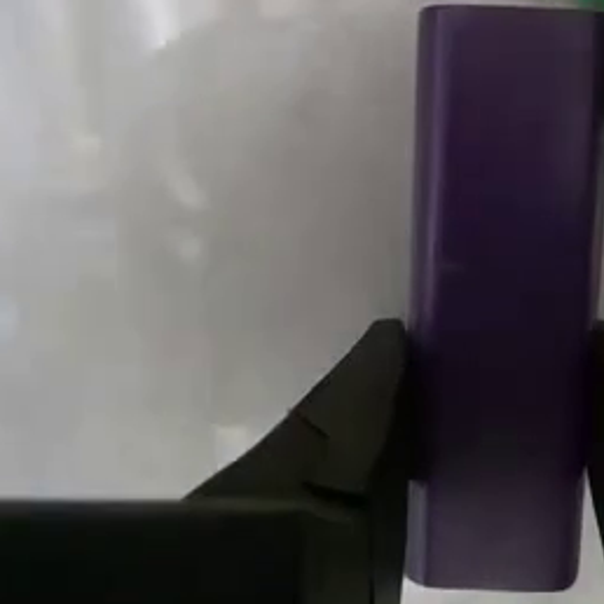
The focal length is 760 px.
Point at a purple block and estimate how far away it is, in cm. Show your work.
Pixel: (516, 73)
Edge pixels: (496, 589), (521, 7)
Span in the image = sqrt((521 - 496)^2 + (589 - 7)^2) = 583 px
Actual span: about 6.7 cm
Distance = focal length * actual span / span in the image = 760 * 6.7 / 583 = 8.7 cm
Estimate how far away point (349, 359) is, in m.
0.093
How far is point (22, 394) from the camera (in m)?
0.109
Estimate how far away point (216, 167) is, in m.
0.107
